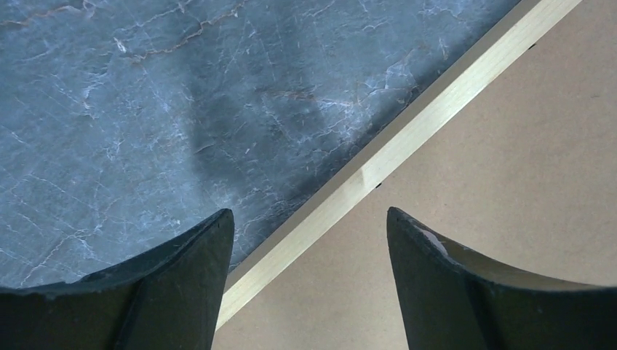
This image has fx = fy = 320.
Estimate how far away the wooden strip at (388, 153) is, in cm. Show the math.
True size ≈ 2.0 cm
Edge pixels: (374, 137), (399, 165)
Size in the image = √((399 − 374)² + (165 − 137)²) = 38 px
Distance from the camera = focal length × true size / size in the image = 320 × 2.0 / 38 = 16.8 cm
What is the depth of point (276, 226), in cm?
18.6
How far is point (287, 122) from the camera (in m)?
0.165
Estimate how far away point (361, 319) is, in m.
0.227
